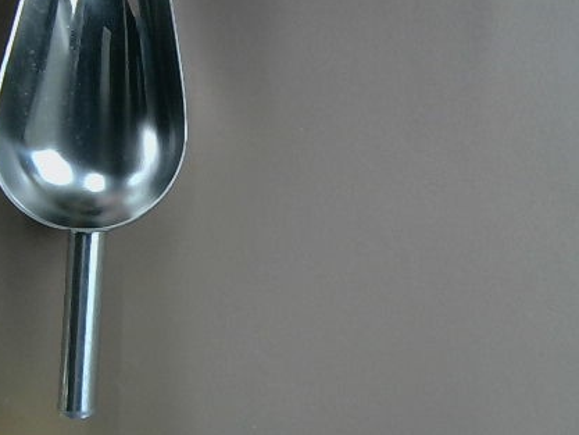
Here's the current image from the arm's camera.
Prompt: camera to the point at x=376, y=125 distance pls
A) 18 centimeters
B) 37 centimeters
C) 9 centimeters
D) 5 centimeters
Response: B) 37 centimeters

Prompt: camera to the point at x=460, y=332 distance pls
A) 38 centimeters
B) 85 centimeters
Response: A) 38 centimeters

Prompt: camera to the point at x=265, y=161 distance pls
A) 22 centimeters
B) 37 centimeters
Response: B) 37 centimeters

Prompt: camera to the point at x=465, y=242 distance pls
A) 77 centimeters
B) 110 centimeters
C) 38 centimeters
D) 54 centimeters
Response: C) 38 centimeters

